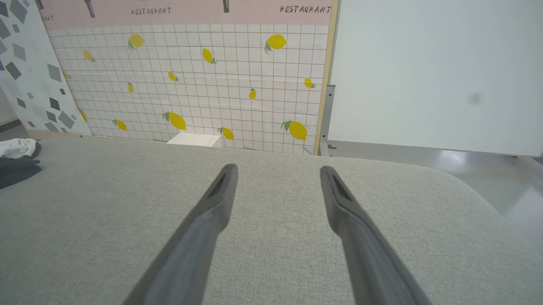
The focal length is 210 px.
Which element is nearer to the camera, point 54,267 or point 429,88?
point 54,267

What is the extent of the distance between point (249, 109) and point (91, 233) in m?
0.76

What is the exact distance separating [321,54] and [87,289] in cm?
87.5

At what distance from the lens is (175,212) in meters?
0.30

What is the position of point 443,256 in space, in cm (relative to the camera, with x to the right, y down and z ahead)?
(21.1, 12.9, 24.5)

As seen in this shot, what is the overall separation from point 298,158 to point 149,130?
975 millimetres

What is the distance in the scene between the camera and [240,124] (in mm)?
1006

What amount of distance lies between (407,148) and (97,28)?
1633 mm

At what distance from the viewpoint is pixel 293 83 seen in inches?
34.21

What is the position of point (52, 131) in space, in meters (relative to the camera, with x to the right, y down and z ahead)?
(-1.349, -0.114, 1.244)

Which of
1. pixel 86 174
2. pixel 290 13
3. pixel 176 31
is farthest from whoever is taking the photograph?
pixel 176 31

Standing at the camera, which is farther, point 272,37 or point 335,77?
point 335,77

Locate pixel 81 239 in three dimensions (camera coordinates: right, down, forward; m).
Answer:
(-0.244, 0.116, 0.260)

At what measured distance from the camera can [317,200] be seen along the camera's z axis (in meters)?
0.34

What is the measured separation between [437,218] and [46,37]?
5.223ft

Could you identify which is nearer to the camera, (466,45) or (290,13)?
(290,13)

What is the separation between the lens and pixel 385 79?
98.2 centimetres

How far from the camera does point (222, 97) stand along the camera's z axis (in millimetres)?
951

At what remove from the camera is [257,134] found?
1.01 metres

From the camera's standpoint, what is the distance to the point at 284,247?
25.7 centimetres

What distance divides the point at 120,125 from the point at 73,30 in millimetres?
472

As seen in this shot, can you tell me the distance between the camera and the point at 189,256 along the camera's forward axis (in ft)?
0.25

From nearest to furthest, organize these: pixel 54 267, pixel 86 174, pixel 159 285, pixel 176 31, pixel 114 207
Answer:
pixel 159 285 → pixel 54 267 → pixel 114 207 → pixel 86 174 → pixel 176 31
